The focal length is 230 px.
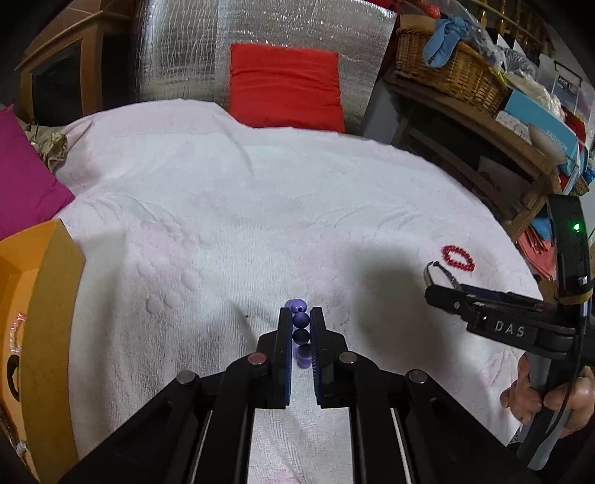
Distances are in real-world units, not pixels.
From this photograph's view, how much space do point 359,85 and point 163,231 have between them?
0.901m

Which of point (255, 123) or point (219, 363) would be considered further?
point (255, 123)

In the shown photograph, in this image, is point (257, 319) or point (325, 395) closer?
point (325, 395)

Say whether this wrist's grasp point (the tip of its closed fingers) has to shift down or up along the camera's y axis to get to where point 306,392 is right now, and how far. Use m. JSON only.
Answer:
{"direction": "down", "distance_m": 0.063}

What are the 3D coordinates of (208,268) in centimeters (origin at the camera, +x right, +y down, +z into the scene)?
(-8.2, 1.1, 20.1)

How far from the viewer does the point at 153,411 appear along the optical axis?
0.151 feet

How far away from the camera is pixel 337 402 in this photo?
0.066m

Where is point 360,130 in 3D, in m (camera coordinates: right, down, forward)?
(0.283, -0.563, 0.885)

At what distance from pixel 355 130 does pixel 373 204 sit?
2.399 ft

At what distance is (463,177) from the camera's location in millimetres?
660

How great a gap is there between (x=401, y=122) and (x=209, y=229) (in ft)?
3.399

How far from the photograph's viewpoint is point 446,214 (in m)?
0.361

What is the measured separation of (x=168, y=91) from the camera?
0.581 metres

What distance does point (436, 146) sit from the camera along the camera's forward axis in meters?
0.719

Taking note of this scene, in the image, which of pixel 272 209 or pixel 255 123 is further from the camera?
pixel 255 123

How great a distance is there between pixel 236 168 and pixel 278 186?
0.082 metres

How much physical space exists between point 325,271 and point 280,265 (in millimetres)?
45

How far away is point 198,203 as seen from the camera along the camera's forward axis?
26.4 cm

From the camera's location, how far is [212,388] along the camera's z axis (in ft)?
0.213

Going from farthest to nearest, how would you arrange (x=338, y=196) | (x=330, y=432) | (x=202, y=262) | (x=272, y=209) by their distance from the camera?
(x=338, y=196)
(x=272, y=209)
(x=202, y=262)
(x=330, y=432)

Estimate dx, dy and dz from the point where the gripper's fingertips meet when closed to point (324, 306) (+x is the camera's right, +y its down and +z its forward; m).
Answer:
(0.024, 0.009, 0.065)

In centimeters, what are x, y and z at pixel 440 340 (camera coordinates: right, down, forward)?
(14.6, 8.6, 18.9)

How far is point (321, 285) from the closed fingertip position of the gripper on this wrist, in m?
0.085

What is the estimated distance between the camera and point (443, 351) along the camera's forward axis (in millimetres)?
180

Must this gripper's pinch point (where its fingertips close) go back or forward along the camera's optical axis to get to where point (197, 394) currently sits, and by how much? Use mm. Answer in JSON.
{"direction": "back", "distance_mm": 71}

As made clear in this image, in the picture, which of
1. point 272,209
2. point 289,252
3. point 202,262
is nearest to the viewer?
point 202,262

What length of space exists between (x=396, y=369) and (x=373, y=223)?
0.623ft
